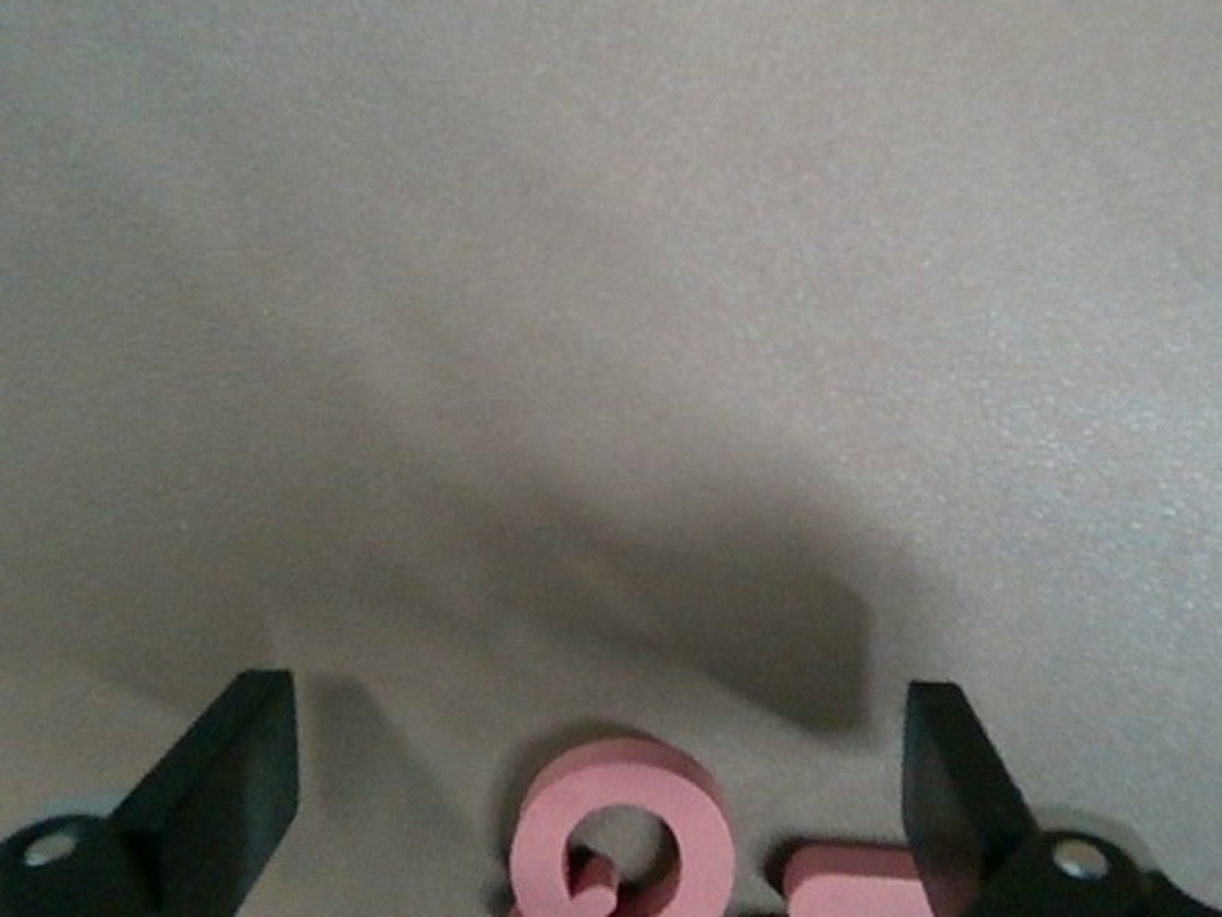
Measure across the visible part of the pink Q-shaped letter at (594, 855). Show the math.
Actual span ≈ 3.2 cm
Opposite edges: (513, 855), (733, 855)
Apparent span = 733 - 513 = 220 px
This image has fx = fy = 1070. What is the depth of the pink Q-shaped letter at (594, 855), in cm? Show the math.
Distance = focal length · actual span / apparent span = 1070 · 3.2 / 220 = 15.6 cm
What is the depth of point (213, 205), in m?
0.146
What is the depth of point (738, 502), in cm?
15.3
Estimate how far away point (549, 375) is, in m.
0.150
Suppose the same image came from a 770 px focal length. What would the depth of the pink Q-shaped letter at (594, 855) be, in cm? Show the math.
Distance = focal length · actual span / apparent span = 770 · 3.2 / 220 = 11.2 cm
